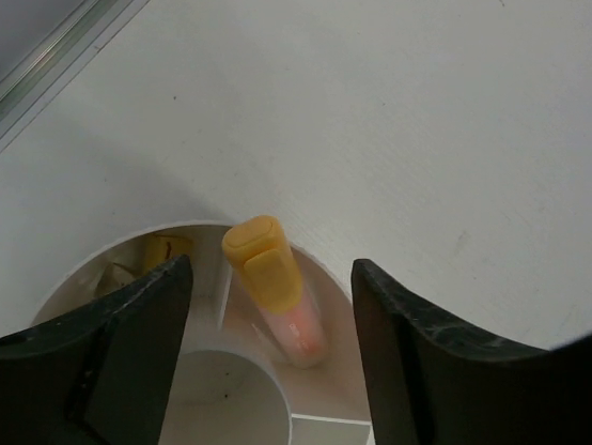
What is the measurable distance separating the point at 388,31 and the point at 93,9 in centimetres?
19.6

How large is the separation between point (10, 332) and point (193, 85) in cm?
18.0

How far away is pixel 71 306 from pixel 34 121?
0.12 meters

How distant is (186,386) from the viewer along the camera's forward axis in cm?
23.2

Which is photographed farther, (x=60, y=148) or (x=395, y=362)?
(x=60, y=148)

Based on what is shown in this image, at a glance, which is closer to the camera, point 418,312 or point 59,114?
point 418,312

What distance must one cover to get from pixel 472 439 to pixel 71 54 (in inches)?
11.31

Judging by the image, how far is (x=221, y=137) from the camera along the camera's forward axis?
10.26 inches

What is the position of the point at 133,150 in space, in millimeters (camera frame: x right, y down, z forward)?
(-98, -43, 248)

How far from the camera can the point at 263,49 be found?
0.27 metres

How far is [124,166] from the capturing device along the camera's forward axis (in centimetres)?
24.7

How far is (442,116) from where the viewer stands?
29.6 cm

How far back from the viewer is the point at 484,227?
0.30 meters

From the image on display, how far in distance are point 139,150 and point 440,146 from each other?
201 millimetres

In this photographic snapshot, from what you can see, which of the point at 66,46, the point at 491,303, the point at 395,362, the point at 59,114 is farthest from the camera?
the point at 491,303

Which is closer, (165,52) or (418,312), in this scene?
(418,312)

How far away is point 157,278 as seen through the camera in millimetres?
119

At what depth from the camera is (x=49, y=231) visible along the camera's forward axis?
0.781 feet

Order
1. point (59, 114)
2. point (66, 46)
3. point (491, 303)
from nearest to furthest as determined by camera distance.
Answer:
point (59, 114), point (66, 46), point (491, 303)

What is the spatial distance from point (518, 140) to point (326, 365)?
220 millimetres

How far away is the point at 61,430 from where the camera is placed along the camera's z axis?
0.07 m

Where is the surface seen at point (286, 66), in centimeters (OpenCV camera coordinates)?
(-0.6, -10.0, 27.0)

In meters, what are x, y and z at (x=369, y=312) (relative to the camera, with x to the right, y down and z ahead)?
(0.021, 0.026, 0.123)
